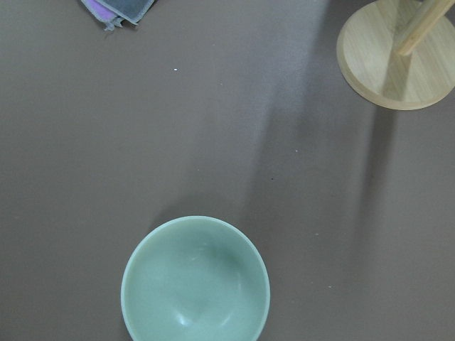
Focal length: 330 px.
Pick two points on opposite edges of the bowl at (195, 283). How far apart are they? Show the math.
Actual size ≈ 13.3 cm
Opposite edges: (123, 278), (268, 278)
Size in the image = 268 - 123 = 145 px
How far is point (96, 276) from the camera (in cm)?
35.7
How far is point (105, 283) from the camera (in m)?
0.355
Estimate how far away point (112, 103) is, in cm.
40.6
